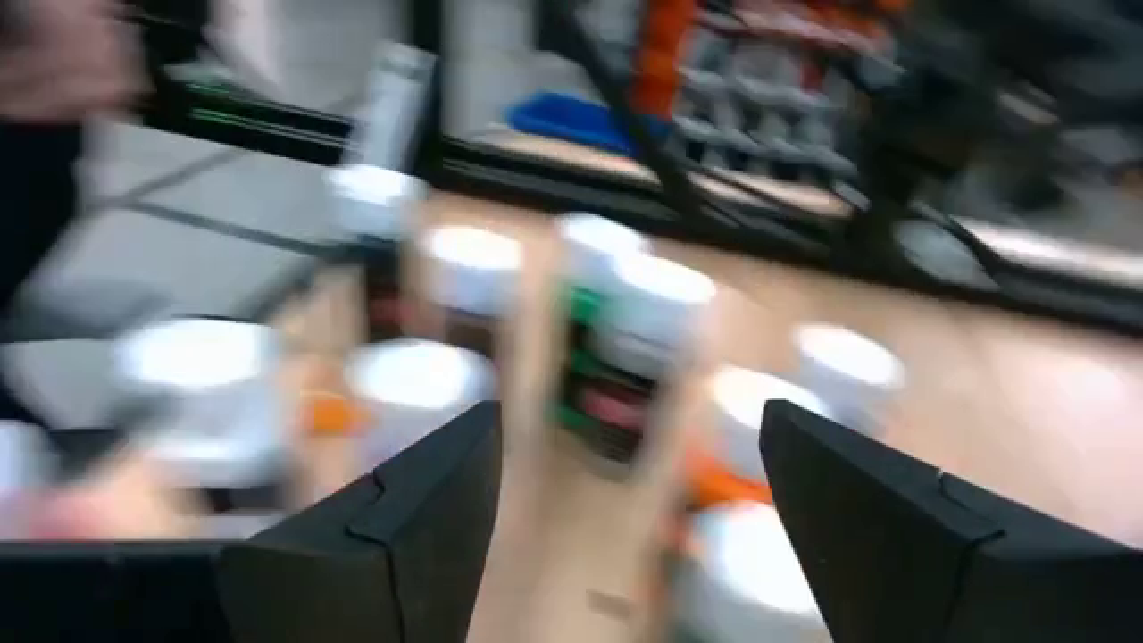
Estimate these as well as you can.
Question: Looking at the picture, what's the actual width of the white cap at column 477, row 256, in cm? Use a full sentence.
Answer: The breadth of the white cap at column 477, row 256 is about 2.9 centimetres.

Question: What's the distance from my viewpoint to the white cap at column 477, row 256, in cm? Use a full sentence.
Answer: Looking through the camera, the white cap at column 477, row 256 is about 21.1 centimetres away.

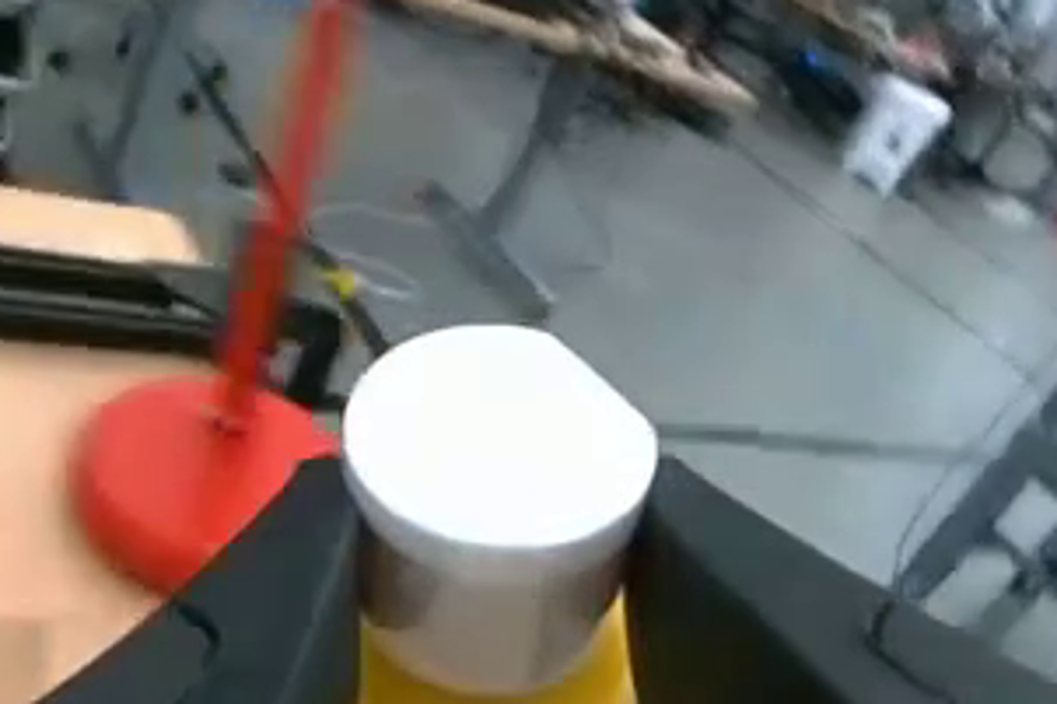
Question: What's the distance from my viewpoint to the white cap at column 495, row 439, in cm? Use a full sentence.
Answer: Looking through the camera, the white cap at column 495, row 439 is about 9.5 centimetres away.

